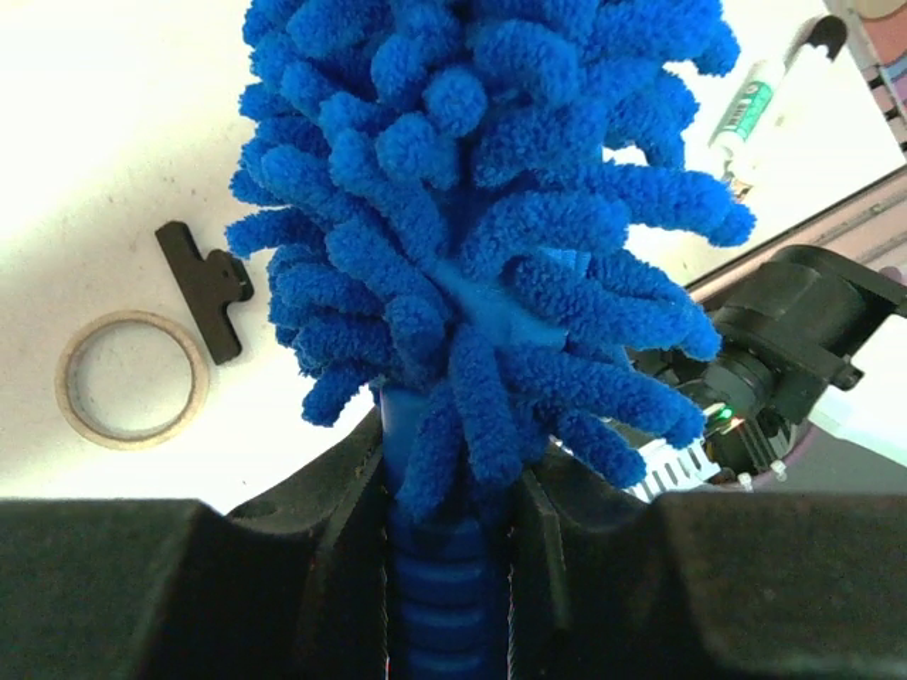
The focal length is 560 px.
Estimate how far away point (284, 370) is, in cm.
38.3
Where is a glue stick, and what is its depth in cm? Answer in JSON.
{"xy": [741, 119], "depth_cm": 41.4}
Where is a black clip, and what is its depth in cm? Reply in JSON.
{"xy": [213, 282], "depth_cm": 36.5}
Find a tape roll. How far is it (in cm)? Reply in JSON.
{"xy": [77, 417], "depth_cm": 35.7}
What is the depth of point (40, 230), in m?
0.368
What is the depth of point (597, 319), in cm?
9.0
